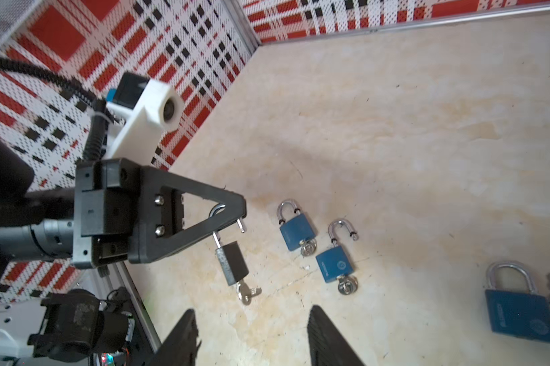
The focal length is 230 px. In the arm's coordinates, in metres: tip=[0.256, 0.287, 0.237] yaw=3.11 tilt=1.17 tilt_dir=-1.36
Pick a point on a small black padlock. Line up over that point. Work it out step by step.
Small black padlock: pixel (230, 263)
Going straight down, the gripper lands at: (348, 353)
Offset right in the picture ≈ -0.043 m
Offset up in the picture ≈ 0.049 m
Picture right, in the arm's axes = (cos(yaw), sin(yaw)) = (cos(3.11), sin(3.11)) = (-1.000, 0.032)
Picture up, in the arm's axes = (-sin(yaw), cos(yaw)) = (-0.032, -1.000)
Move = offset right × picture right + offset up × picture up = -0.043 × (-1.000, 0.032) + 0.049 × (-0.032, -1.000) = (0.041, -0.050) m
New position = tip + move = (0.256, 0.287) + (0.041, -0.050) = (0.297, 0.237) m
Distance to move = √(0.041² + (-0.050)²) = 0.065 m
Lined up to begin with (within 0.02 m)? 0.065 ≥ 0.02, so no
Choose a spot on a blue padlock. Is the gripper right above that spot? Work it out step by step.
Blue padlock: pixel (295, 231)
Going straight down, the gripper lands at: (348, 353)
Offset right in the picture ≈ -0.036 m
Offset up in the picture ≈ 0.145 m
Picture right, in the arm's axes = (cos(yaw), sin(yaw)) = (cos(3.11), sin(3.11)) = (-1.000, 0.032)
Picture up, in the arm's axes = (-sin(yaw), cos(yaw)) = (-0.032, -1.000)
Move = offset right × picture right + offset up × picture up = -0.036 × (-1.000, 0.032) + 0.145 × (-0.032, -1.000) = (0.031, -0.146) m
New position = tip + move = (0.256, 0.287) + (0.031, -0.146) = (0.287, 0.141) m
Distance to move = √(0.031² + (-0.146)²) = 0.149 m
Lined up (within 0.02 m)? 0.149 ≥ 0.02, so no
